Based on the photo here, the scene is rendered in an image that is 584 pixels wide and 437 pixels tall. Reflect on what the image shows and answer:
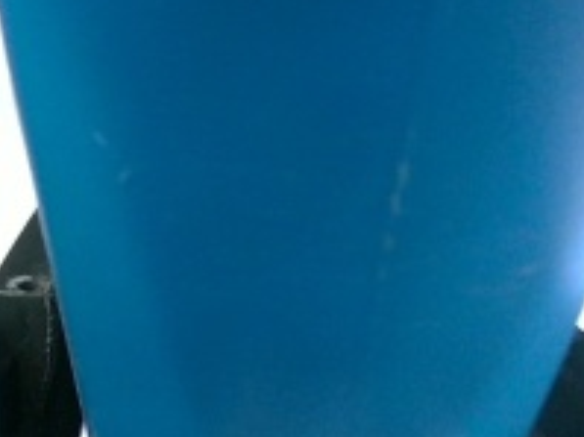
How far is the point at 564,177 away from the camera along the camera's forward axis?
5.1cm

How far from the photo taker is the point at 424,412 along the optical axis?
64mm

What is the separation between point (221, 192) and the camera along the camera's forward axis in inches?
1.85

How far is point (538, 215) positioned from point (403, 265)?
0.036ft

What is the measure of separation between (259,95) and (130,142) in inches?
0.40

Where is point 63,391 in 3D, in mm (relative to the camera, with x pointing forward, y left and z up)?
(76, 28, -21)

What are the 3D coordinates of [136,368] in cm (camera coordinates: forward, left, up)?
(6.0, 1.5, -1.4)

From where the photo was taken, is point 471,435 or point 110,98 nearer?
point 110,98

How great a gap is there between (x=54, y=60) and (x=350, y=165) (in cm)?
2.2

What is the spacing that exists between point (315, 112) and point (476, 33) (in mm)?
11

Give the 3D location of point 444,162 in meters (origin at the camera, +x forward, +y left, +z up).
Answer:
(0.047, -0.010, 0.004)

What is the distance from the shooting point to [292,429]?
63 millimetres

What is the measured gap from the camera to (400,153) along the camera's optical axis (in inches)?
1.80

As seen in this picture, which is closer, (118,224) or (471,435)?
(118,224)

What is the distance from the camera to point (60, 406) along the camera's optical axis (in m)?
0.075

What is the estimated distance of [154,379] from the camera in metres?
0.060

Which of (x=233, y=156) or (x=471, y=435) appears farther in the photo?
(x=471, y=435)

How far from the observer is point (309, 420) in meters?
0.063

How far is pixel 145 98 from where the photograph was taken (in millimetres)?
43
